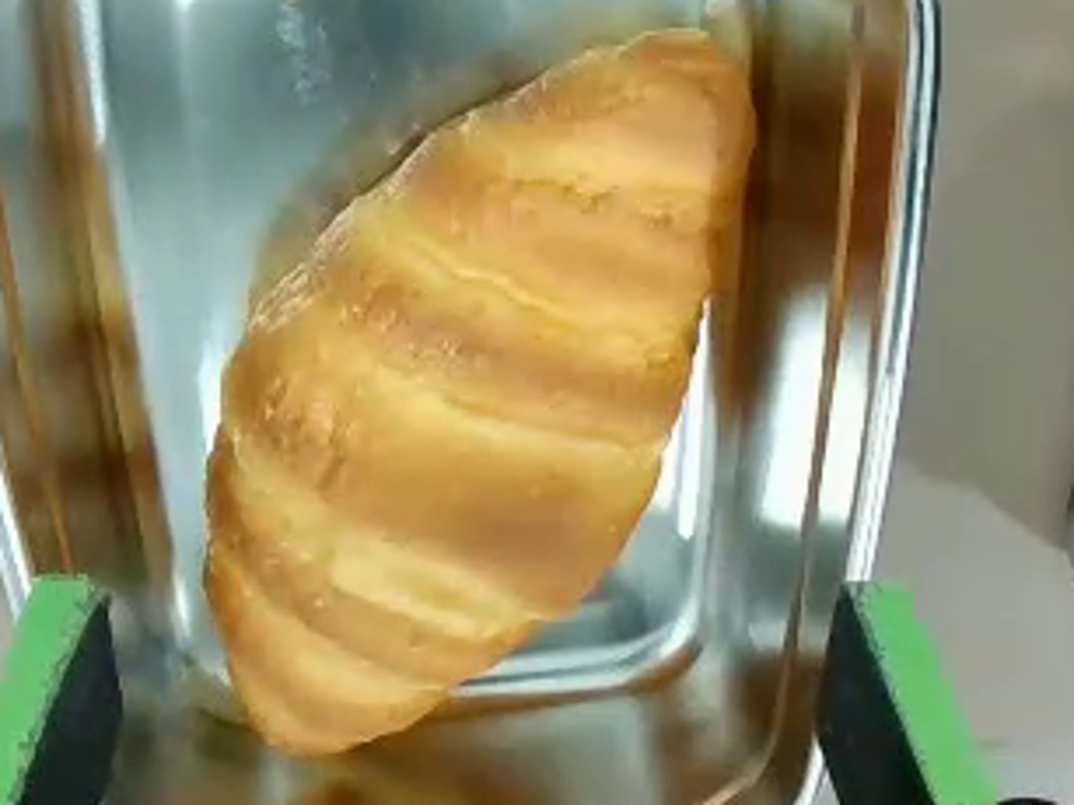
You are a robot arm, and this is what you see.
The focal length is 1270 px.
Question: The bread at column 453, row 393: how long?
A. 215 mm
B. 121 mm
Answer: B

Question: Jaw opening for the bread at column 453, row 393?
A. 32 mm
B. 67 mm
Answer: B

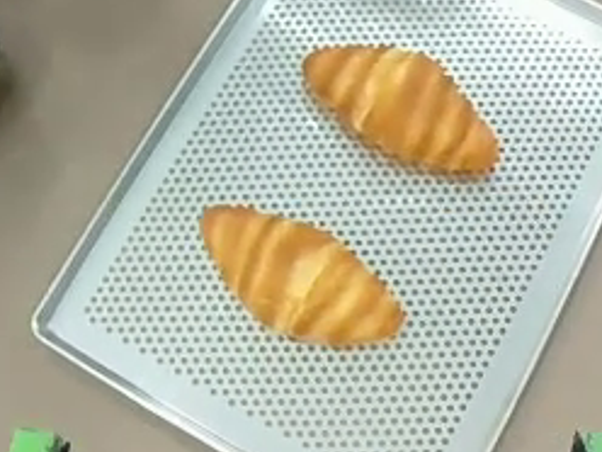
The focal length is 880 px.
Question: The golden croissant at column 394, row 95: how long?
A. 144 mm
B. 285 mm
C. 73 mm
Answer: A

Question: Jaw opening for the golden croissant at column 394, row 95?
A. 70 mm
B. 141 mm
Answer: A

